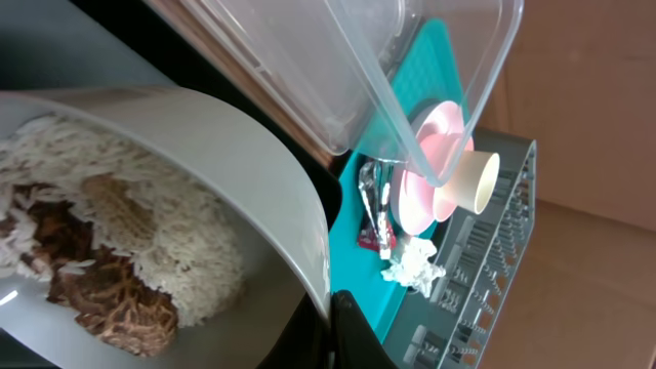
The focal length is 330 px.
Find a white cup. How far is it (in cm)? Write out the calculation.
Position in the image: (467, 190)
Opposite edges: (458, 204), (483, 151)
Size in the image = √((483 - 458)² + (204 - 151)²) = 59 px
Physical size ≈ 6.8 cm
Distance = focal length · physical size / size in the image = 330 · 6.8 / 59 = 38.0 cm
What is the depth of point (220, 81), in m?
0.19
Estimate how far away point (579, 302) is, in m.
0.96
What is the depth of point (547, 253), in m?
1.05
